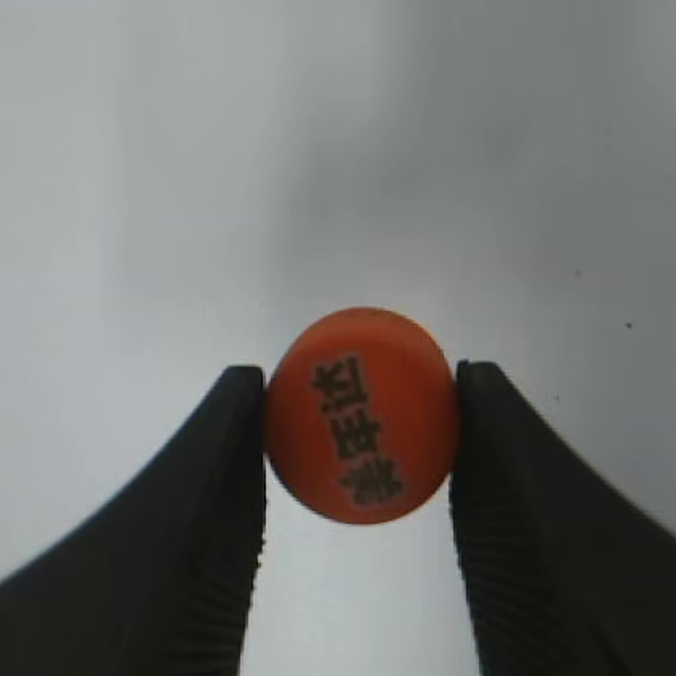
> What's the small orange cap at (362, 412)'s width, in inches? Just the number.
1.0
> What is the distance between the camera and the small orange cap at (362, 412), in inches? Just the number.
4.1
